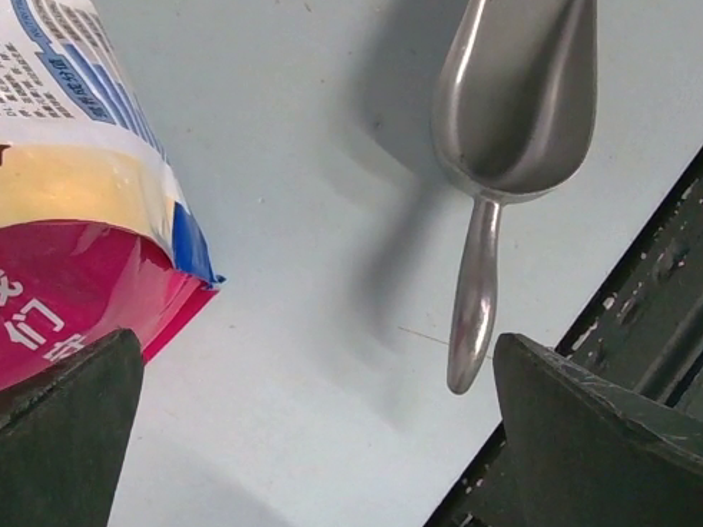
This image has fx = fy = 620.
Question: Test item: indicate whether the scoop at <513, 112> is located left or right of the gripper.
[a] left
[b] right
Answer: b

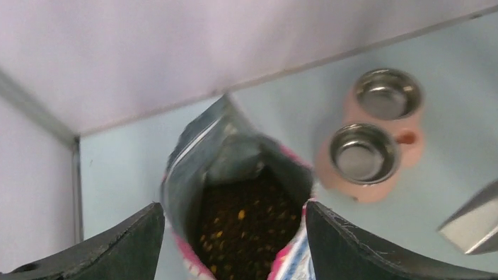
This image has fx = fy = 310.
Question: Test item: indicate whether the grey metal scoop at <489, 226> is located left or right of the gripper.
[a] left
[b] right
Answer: b

